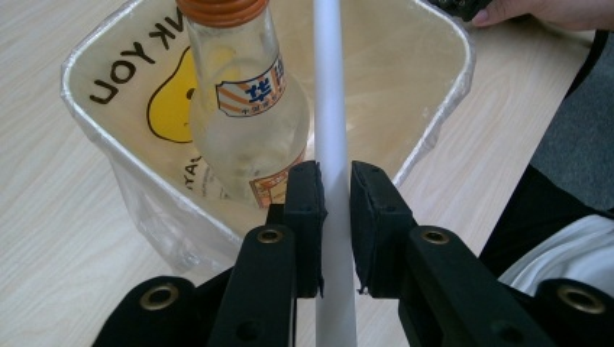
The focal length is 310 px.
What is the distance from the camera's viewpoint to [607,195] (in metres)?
0.973

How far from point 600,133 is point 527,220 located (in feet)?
3.405

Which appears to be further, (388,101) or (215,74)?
(388,101)

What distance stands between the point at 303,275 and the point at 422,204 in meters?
0.226

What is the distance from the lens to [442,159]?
297mm

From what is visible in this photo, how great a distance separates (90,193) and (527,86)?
44.1 cm

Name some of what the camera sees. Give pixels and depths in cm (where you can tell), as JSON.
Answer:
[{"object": "white tube", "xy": [329, 109], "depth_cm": 12.6}, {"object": "bin", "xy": [131, 136]}, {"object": "clear glass bottle", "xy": [246, 101]}]

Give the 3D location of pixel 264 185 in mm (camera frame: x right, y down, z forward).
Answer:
(-23, 7, 172)

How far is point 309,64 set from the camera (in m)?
0.266

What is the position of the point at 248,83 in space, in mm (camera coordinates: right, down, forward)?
(-20, -32, 112)

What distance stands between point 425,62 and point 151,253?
247 millimetres

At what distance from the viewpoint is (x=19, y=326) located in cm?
23.3

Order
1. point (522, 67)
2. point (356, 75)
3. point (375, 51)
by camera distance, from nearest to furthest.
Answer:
1. point (375, 51)
2. point (356, 75)
3. point (522, 67)

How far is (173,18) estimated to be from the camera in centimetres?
17.9

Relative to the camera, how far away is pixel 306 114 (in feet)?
0.525

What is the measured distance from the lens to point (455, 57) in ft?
0.550

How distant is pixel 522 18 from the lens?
0.359 m

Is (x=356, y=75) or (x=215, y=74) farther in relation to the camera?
(x=356, y=75)
